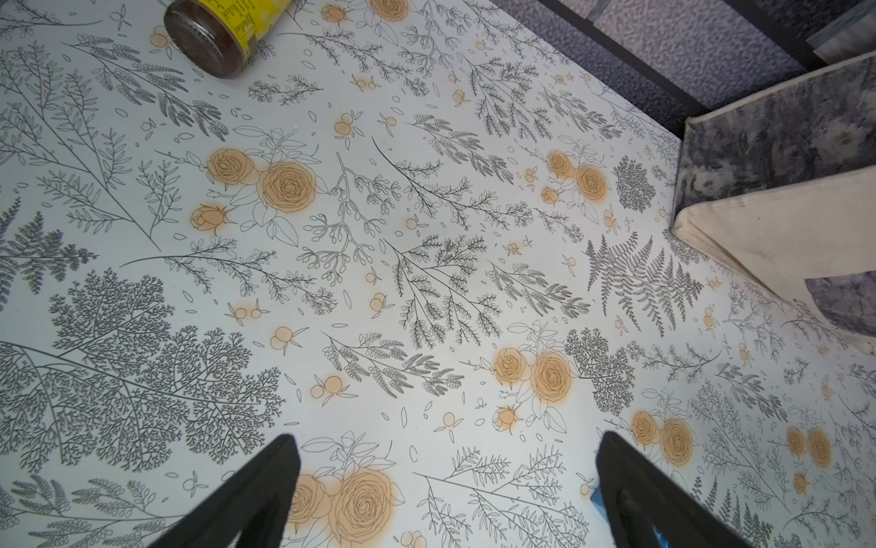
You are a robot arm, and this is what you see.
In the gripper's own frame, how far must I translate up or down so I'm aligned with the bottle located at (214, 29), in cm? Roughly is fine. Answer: It's 13 centimeters up.
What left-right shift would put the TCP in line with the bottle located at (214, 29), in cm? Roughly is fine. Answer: Approximately 15 centimeters left.
